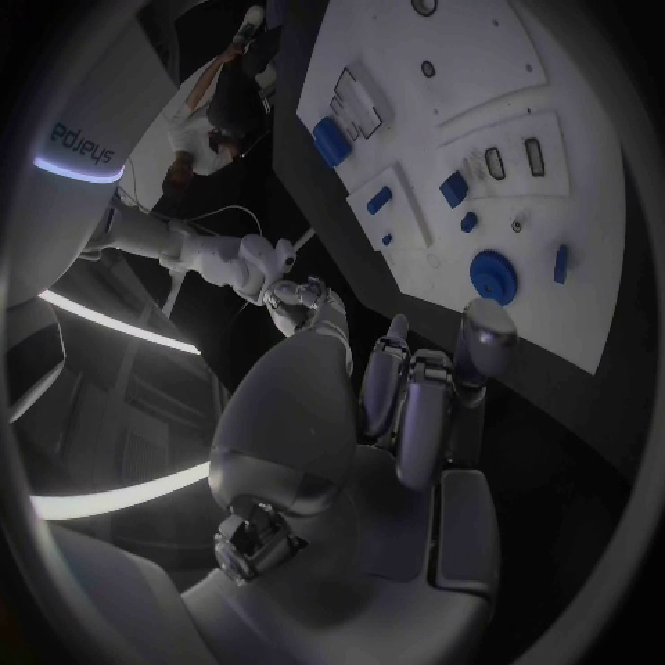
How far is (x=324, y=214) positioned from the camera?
543 millimetres

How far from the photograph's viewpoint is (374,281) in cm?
58.2

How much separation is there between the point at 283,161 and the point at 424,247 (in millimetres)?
501

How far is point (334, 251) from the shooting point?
706mm

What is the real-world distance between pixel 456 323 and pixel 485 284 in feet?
0.521

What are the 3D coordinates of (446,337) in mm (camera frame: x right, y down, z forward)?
(258, 8, 392)

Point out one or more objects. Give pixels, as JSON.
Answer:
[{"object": "board", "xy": [457, 125]}]

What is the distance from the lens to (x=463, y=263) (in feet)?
0.713

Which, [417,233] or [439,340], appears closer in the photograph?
[417,233]

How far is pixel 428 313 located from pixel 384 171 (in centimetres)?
28.1

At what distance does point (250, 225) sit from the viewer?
43.69 inches

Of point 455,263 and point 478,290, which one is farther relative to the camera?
point 455,263

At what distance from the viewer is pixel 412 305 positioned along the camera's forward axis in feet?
1.506

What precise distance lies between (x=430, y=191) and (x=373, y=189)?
0.098 meters

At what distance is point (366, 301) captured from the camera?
2.529 feet

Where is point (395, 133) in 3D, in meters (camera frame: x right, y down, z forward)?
(0.071, -0.188, 0.168)

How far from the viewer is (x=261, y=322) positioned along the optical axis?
3.930 ft
